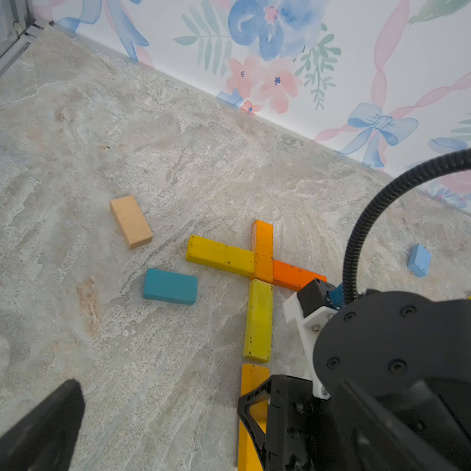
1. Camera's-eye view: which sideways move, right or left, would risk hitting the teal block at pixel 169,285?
left
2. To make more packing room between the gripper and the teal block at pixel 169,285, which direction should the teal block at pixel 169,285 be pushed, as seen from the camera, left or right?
left
